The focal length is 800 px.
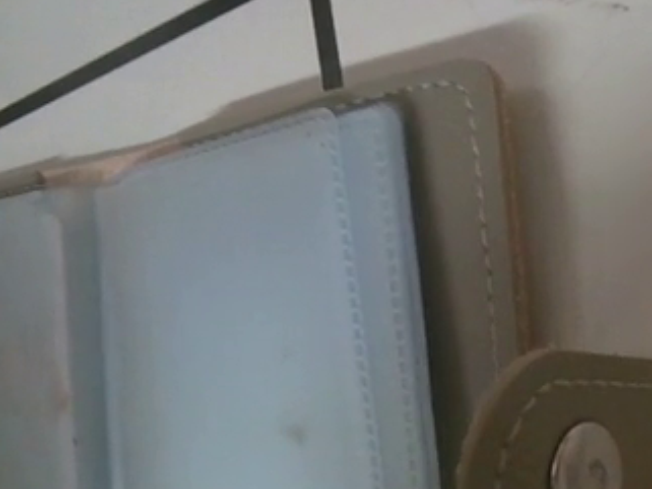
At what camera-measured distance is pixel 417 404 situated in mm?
103

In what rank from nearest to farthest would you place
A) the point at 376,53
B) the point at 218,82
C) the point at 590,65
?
the point at 590,65 → the point at 376,53 → the point at 218,82

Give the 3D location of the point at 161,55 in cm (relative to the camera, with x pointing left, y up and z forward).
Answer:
(2.9, 3.4, 15.1)

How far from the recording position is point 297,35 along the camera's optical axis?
131mm

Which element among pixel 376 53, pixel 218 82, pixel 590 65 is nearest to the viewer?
pixel 590 65

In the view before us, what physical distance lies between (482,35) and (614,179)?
0.028 m

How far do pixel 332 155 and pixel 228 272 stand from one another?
25mm

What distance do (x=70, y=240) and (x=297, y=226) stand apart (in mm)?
52

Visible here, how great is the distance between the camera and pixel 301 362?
114mm

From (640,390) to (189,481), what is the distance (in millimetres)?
77

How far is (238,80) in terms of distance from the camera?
139mm

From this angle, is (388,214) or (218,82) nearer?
(388,214)

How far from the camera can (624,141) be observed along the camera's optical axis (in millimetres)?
96

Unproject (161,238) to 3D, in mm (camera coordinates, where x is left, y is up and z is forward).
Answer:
(26, 1, 133)

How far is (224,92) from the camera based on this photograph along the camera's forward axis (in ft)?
0.461

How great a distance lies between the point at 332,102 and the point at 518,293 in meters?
0.039

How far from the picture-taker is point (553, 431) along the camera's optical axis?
0.066 m

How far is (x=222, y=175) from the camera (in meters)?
0.125

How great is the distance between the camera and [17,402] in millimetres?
156

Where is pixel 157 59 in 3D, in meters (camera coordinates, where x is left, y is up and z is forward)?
(0.030, 0.033, 0.152)

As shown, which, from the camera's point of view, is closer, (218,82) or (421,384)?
(421,384)

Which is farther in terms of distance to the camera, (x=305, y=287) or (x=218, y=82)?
(x=218, y=82)
